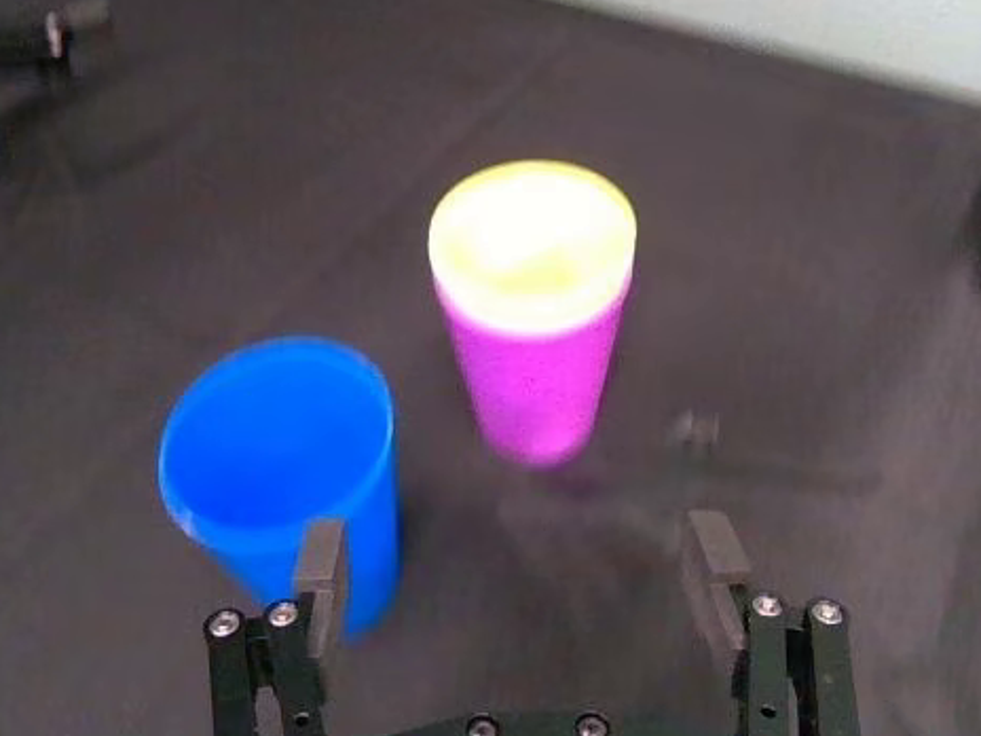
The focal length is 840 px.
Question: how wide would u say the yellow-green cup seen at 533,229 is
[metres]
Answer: Probably around 0.058 m.

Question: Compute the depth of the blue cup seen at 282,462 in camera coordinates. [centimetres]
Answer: That's 27.3 cm.

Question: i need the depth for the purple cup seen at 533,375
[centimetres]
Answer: Its depth is about 26.0 cm.

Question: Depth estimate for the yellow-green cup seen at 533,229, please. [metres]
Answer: 0.264 m or so.

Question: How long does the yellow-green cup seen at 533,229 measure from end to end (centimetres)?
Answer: It's about 10.1 cm long.

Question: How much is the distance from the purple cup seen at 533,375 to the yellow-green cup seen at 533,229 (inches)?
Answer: That's roughly 1.8 in.

